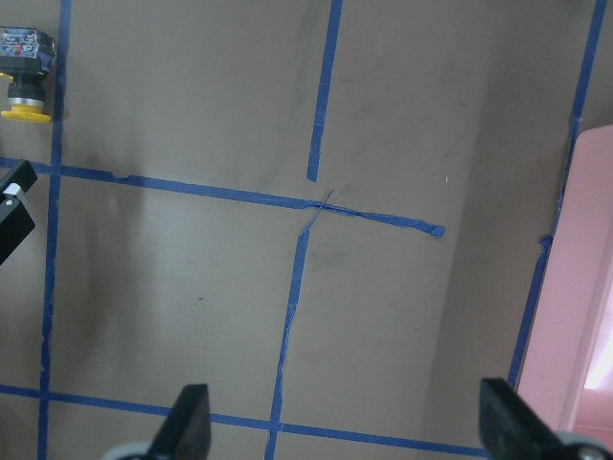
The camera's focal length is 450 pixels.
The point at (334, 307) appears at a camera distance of 45 cm.
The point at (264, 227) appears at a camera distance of 43 cm.
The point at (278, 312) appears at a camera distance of 45 cm.
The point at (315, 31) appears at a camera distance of 40 cm.
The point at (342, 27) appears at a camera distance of 40 cm.
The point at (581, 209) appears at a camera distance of 39 cm.
